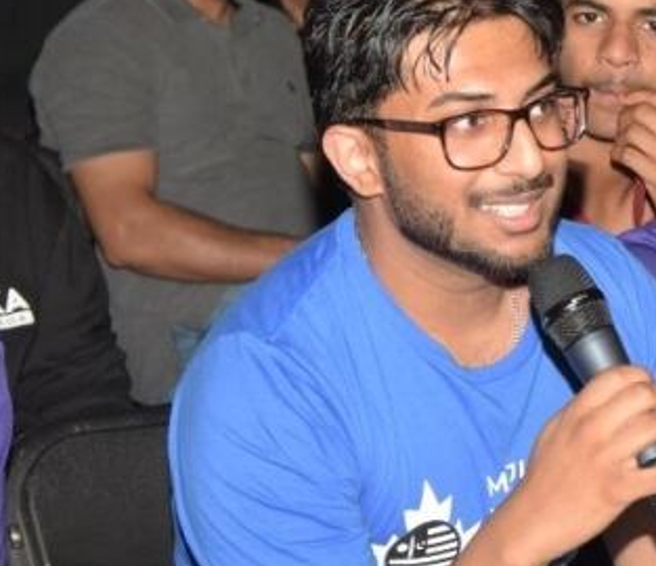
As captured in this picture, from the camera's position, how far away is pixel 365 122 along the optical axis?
8.63ft

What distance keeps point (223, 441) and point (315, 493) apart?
0.39 ft

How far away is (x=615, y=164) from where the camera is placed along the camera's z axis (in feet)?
12.8

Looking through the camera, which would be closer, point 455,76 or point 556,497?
point 556,497

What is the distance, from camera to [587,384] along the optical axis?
2.16m

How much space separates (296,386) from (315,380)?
3 cm

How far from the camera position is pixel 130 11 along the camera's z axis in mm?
4894

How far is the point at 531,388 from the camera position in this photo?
263 centimetres

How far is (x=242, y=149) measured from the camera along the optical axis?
4900mm

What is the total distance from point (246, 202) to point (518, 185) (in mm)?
2344

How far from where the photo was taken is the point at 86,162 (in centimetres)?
465

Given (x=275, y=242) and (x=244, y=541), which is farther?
(x=275, y=242)

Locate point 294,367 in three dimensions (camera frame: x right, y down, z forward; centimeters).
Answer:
(-4, 9, 251)

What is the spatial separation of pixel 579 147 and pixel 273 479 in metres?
1.70

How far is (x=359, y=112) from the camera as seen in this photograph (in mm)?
2642

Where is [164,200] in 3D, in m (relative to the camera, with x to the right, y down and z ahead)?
(-0.34, -0.17, 4.73)

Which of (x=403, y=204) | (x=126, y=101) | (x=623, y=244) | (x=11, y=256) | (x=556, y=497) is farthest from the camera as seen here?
(x=126, y=101)

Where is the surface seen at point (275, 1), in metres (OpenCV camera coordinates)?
(-0.14, -0.76, 6.13)

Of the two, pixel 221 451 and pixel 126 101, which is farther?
pixel 126 101

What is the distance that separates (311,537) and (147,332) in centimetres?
222

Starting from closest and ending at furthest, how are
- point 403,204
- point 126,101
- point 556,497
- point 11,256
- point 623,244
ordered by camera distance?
point 556,497
point 403,204
point 623,244
point 11,256
point 126,101

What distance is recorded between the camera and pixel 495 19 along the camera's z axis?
263 cm

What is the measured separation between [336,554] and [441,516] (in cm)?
18
